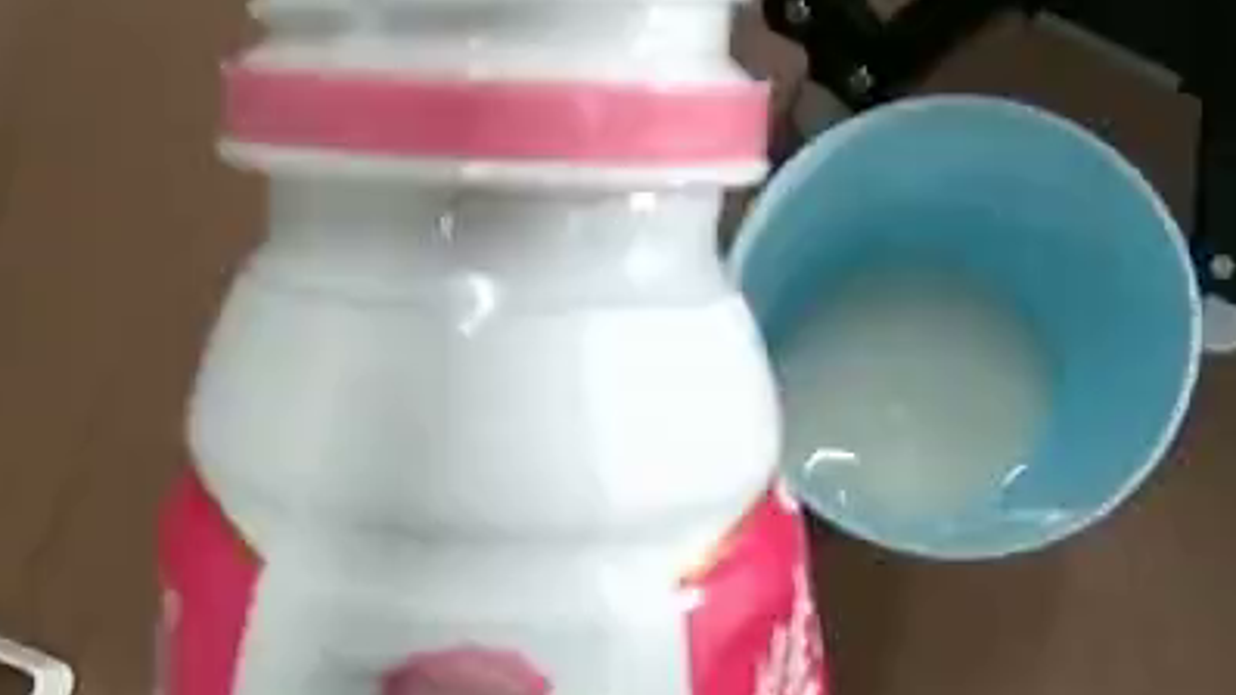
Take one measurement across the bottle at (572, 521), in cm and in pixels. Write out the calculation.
Real size ≈ 4.6 cm
Edges: (169, 521), (799, 521)
Size in pixels = 799 − 169 = 630 px
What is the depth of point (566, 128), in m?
0.073
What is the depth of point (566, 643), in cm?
7.6
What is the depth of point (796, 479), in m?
0.264
